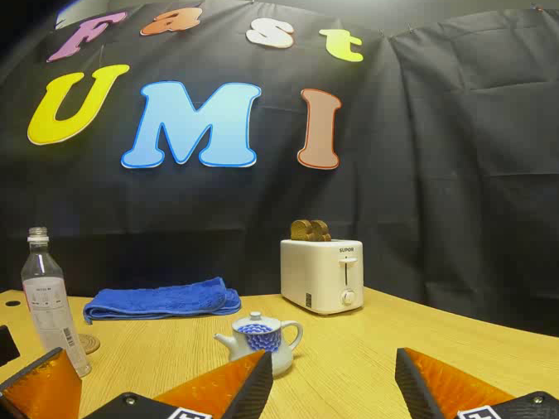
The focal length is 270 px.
The scene depth at the spot at [546, 178] is 43.7 centimeters.
Relative to the camera, the spot at [441, 56] is deeper than the spot at [204, 353] by 39.9 centimeters.
The distance from the camera to the spot at [161, 135] is 62.5 centimeters.
The spot at [283, 363] appears at a camera distance of 25.6 centimeters.
Measured in 3D, the distance from the spot at [283, 363] to the spot at [393, 142] is 83.5 centimeters.
Relative to the camera, the spot at [450, 333] sits at a depth of 32.2 centimeters.
Relative to the camera, the spot at [393, 142] sits at a depth of 82.8 centimeters.
